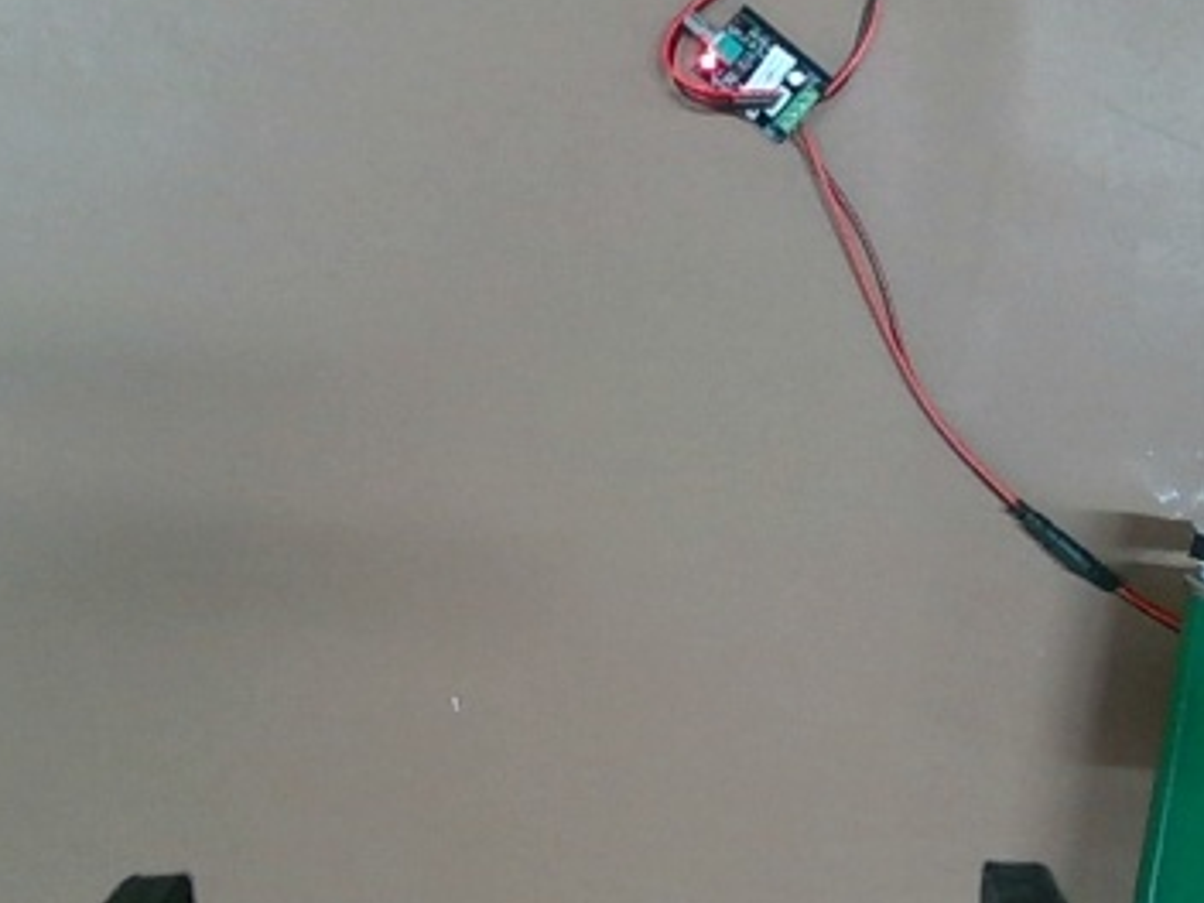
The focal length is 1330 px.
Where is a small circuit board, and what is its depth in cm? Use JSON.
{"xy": [750, 59], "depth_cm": 55.1}
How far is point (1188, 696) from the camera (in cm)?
53.3
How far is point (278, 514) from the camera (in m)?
0.586
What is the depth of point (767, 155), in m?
0.566
